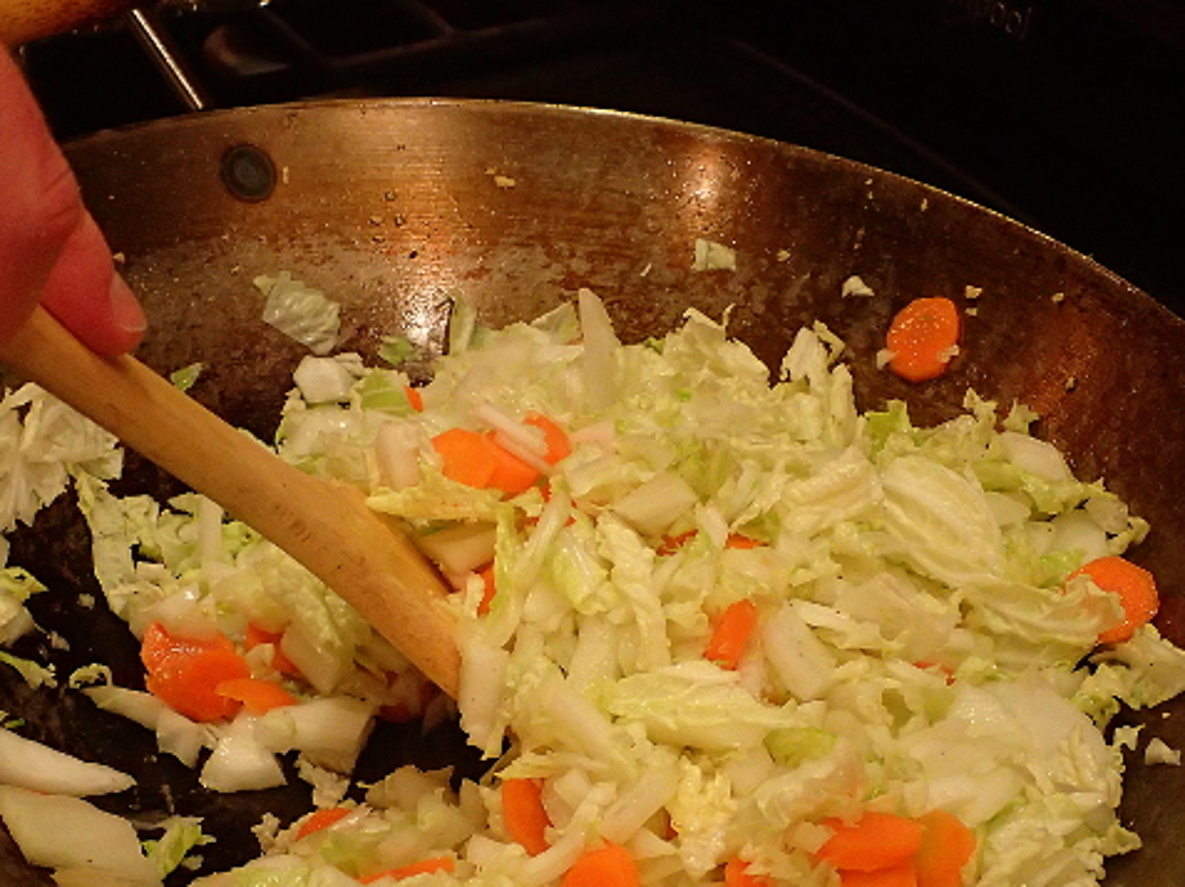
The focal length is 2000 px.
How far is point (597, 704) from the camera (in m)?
0.407
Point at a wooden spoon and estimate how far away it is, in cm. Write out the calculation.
Position in the image: (257, 488)
Endpoints: (23, 329), (455, 642)
Size in pixels = √((455 - 23)² + (642 - 329)²) = 533 px
Physical size ≈ 10.5 cm
Depth = focal length · physical size / size in pixels = 2000 · 10.5 / 533 = 39.4 cm
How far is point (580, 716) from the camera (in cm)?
40.1
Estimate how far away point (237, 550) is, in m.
0.461
